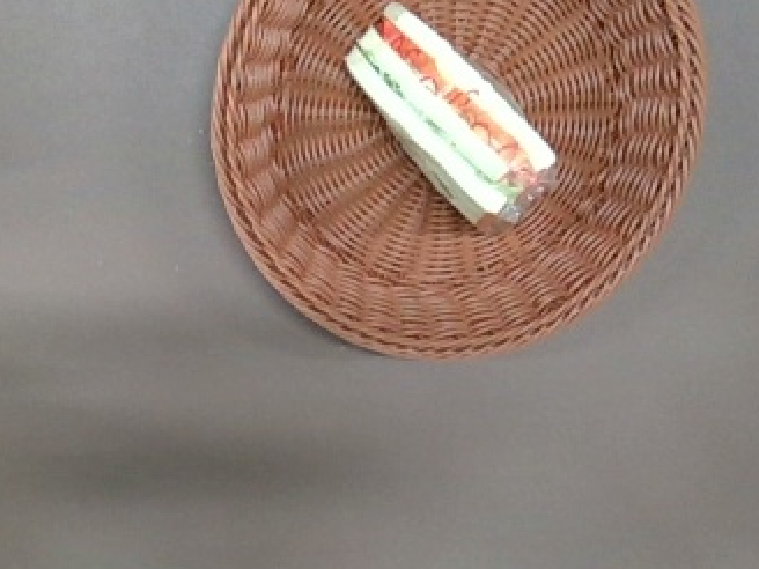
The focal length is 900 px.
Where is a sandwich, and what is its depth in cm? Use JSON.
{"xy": [452, 114], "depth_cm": 49.9}
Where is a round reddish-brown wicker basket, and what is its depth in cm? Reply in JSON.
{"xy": [274, 183], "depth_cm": 57.8}
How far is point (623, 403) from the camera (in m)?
0.65
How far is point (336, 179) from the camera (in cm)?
58.8
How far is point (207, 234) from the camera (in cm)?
61.2
